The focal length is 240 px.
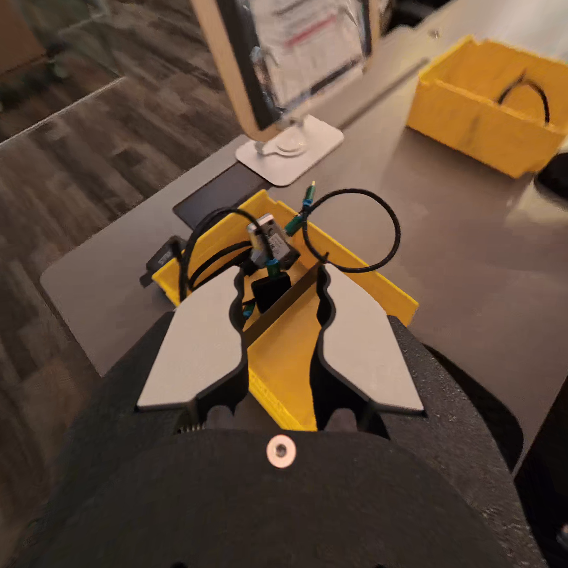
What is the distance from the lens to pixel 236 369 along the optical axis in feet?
0.231

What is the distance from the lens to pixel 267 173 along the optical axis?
1.723 ft

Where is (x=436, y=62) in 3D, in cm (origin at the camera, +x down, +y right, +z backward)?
(-46.1, 31.6, -49.5)

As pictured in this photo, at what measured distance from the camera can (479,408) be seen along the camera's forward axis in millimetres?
319

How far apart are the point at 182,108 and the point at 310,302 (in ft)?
7.065

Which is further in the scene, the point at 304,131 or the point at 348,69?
the point at 304,131

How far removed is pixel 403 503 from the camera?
4.3cm

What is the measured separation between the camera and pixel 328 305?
0.323ft

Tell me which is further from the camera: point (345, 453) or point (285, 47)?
point (285, 47)

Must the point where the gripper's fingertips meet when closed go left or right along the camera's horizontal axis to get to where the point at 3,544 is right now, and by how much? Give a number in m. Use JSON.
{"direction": "left", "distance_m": 1.025}

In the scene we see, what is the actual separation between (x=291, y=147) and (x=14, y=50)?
9.047 feet

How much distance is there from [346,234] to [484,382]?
312 millimetres

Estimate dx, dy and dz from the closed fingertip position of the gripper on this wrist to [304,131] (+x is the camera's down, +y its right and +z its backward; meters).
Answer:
(-0.361, 0.051, -0.432)

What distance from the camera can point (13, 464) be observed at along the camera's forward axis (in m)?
0.969

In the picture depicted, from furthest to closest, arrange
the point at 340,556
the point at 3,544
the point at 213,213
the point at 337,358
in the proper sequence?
1. the point at 3,544
2. the point at 213,213
3. the point at 337,358
4. the point at 340,556

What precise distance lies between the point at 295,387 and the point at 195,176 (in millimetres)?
488

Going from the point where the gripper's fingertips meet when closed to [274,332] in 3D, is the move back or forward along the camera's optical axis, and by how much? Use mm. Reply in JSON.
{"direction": "forward", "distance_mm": 242}

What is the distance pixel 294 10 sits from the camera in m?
0.329

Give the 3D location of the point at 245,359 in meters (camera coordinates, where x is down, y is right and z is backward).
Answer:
(0.024, -0.012, -0.075)

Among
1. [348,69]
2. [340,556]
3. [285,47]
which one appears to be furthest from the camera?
[348,69]

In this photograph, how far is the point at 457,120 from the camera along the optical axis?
488 mm

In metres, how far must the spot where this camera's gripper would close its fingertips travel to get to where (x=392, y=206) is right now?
0.426

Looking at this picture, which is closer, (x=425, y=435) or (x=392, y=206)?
(x=425, y=435)

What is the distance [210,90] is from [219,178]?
194.9 centimetres

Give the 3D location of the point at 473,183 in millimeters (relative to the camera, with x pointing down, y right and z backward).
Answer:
(-208, 390, -492)

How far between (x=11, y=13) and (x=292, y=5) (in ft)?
9.112

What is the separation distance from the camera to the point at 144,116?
5.985ft
